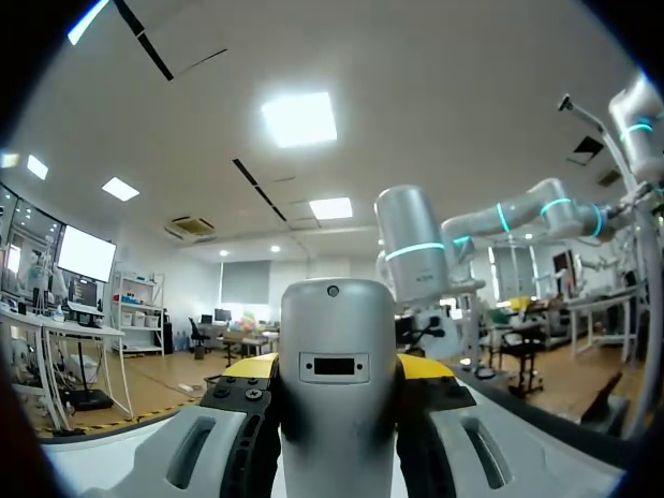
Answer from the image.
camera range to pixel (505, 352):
1.82 m.
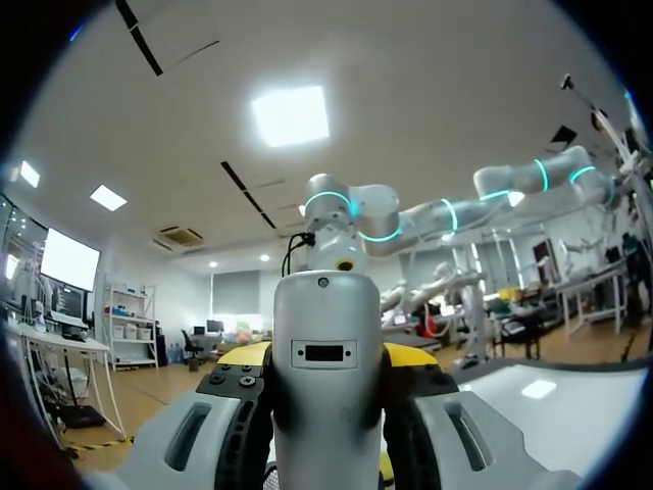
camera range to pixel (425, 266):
4.54 m.
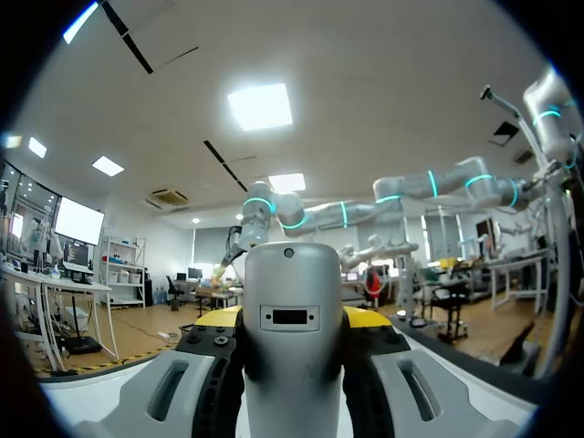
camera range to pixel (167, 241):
4.63 m.
